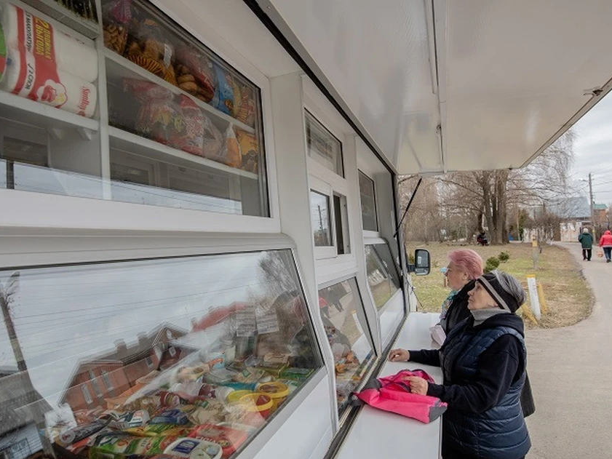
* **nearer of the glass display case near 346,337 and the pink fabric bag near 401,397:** the pink fabric bag
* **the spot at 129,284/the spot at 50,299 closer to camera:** the spot at 50,299
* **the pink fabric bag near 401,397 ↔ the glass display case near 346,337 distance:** 48.4 centimeters
